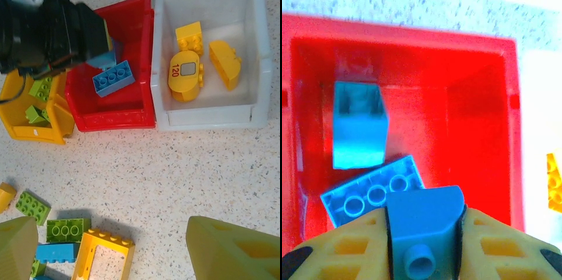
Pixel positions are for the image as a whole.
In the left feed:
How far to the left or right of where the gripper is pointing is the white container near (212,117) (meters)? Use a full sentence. The side-to-side move that centers the gripper on the white container near (212,117) is 0.120m to the right.
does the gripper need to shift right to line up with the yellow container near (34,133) no
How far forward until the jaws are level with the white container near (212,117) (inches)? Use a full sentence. For the fingertips to be even with the white container near (212,117), the arm must advance 7.3in.
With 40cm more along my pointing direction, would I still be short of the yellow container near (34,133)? no
